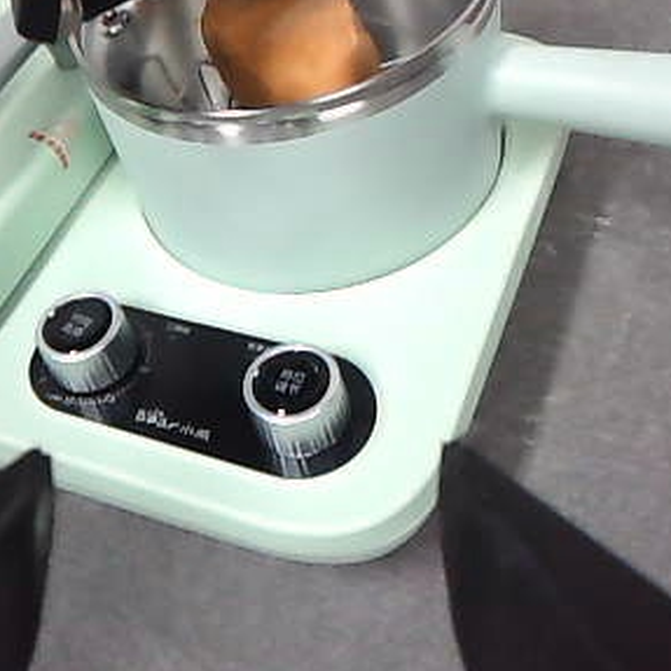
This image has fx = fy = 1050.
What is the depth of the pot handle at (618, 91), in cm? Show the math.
Physical size ≈ 2.9 cm
Edges: (612, 137), (624, 51)
Apparent size = sqrt((624 - 612)^2 + (137 - 51)^2) = 87 px
Depth = focal length * physical size / apparent size = 1050 * 2.9 / 87 = 35.0 cm
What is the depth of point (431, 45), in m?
0.335
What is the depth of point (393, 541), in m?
0.336
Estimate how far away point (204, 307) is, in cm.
40.1
